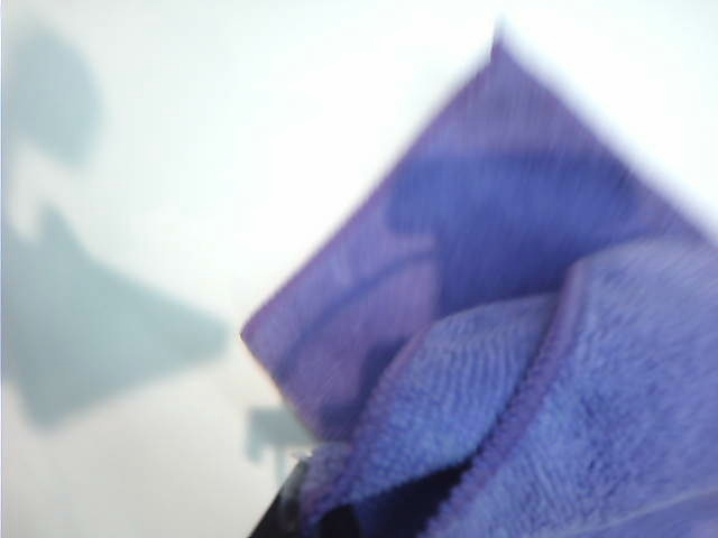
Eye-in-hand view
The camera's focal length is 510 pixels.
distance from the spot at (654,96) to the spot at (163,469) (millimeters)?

247

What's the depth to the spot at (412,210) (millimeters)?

185

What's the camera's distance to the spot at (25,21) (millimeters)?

231

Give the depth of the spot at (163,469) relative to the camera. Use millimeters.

222

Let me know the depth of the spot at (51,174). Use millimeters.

230

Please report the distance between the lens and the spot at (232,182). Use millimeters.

216

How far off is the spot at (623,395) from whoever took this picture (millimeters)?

119

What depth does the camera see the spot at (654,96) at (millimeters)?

189

